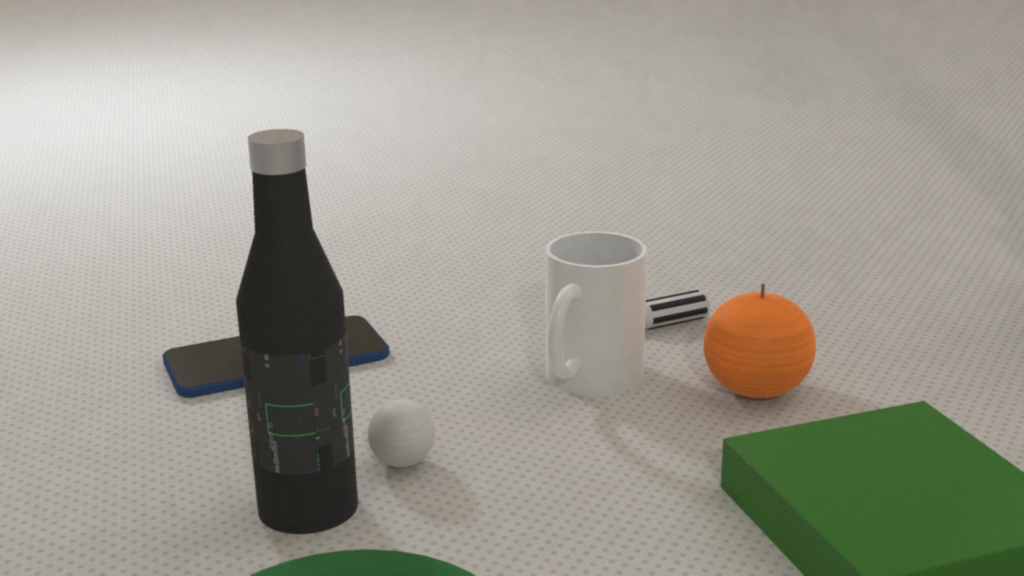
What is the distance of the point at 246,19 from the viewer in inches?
89.67

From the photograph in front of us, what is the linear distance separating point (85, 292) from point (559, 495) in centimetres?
52.0

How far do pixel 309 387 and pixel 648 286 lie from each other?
0.446 meters

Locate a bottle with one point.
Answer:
(294, 351)

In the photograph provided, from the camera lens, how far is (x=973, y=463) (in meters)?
0.742

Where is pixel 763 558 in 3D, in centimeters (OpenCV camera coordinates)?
(14.1, 15.1, 71.8)

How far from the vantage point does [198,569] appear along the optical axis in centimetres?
71.7

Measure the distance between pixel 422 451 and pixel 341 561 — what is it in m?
0.126

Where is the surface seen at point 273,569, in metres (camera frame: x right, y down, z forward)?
(-0.127, 0.149, 0.680)

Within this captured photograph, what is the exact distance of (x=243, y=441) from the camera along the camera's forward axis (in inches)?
33.56

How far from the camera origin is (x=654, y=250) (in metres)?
1.172

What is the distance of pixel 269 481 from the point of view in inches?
29.13

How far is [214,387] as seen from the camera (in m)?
0.915

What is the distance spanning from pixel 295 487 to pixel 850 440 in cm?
33.0

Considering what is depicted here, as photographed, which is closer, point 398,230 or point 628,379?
point 628,379

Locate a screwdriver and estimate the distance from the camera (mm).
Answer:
(676,309), 1006 mm

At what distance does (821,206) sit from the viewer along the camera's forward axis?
128.0 cm

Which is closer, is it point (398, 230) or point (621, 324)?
point (621, 324)

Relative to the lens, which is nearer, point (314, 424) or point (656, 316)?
point (314, 424)
